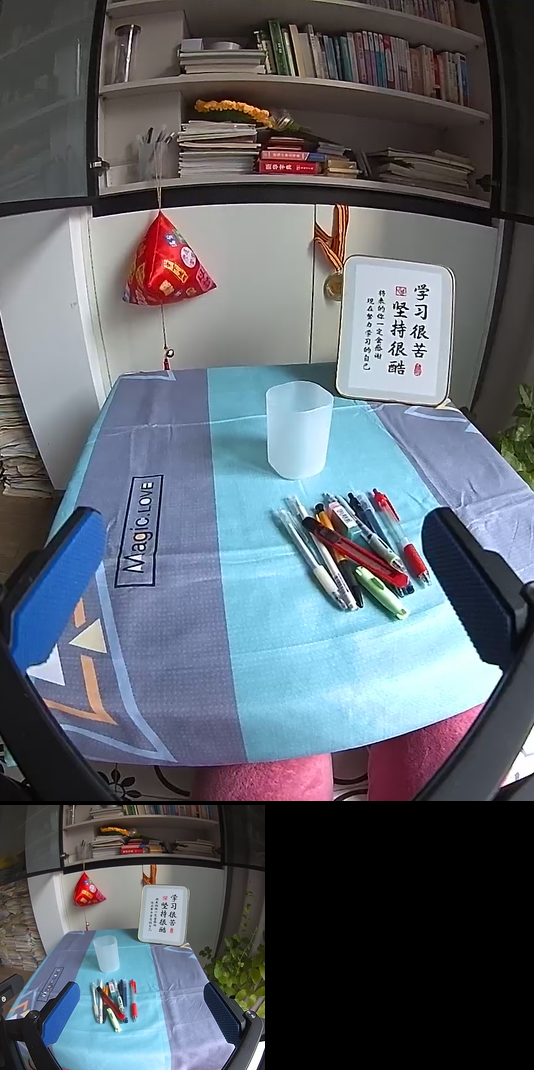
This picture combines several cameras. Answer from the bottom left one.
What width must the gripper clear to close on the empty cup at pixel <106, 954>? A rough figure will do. 7 centimeters wide.
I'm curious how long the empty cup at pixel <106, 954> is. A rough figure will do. 12 centimeters.
